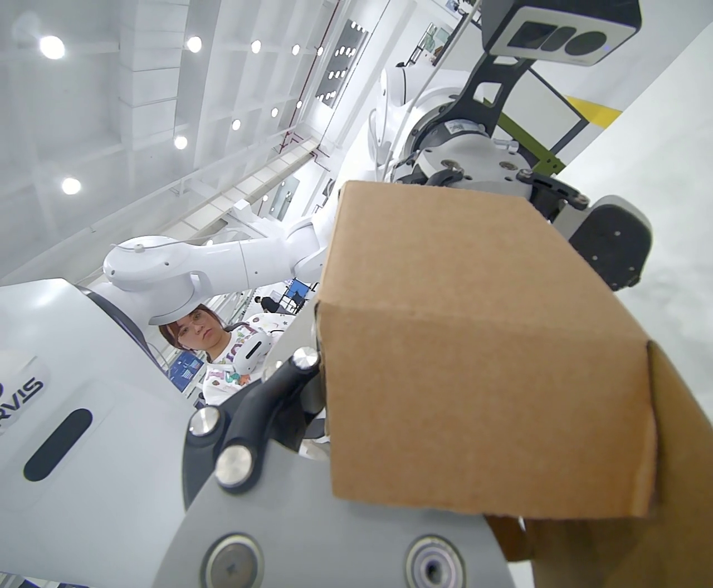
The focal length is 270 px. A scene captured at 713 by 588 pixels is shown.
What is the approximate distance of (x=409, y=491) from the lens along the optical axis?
2.22 inches

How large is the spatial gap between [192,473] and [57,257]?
5537 millimetres

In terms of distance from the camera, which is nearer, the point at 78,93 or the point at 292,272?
the point at 292,272

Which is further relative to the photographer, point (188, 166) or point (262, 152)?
point (262, 152)

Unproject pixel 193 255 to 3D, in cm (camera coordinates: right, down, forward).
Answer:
(-25.4, -4.5, 43.0)

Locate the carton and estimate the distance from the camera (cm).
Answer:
(473, 362), 5.5 cm

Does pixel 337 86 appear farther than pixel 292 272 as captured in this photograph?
Yes

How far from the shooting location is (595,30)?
0.337 ft

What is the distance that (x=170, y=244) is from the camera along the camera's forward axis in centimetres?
41.8

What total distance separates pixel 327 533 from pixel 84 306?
39.3 cm

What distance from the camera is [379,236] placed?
8.1cm

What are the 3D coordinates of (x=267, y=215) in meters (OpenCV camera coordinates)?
(-1.982, -1.634, 6.417)

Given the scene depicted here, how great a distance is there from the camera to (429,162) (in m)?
0.169

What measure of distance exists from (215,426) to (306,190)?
6878 millimetres

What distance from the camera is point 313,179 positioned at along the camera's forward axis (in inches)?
254.95

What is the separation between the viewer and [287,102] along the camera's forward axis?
20.767ft

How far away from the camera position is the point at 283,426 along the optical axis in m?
0.069

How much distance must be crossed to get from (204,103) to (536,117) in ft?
17.608
